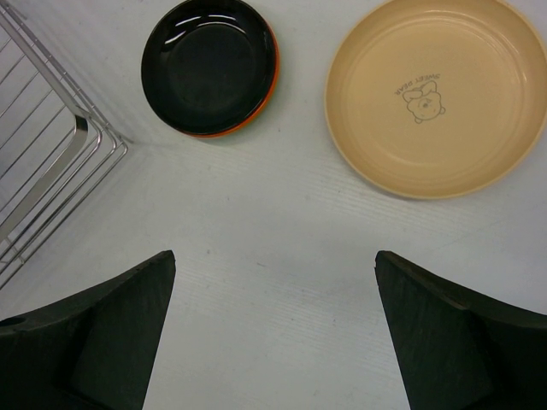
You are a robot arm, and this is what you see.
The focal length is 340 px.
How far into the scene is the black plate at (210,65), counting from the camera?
It's roughly 14.3 inches from the lens.

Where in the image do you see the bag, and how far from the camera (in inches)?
I can't spot any bag.

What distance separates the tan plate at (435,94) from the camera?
The camera is 12.9 inches from the tan plate at (435,94).

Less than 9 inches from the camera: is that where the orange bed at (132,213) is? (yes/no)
No orange bed in view, so I can't say.

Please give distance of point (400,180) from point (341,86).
4.4 inches

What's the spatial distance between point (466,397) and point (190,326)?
Just about 13.6 inches.

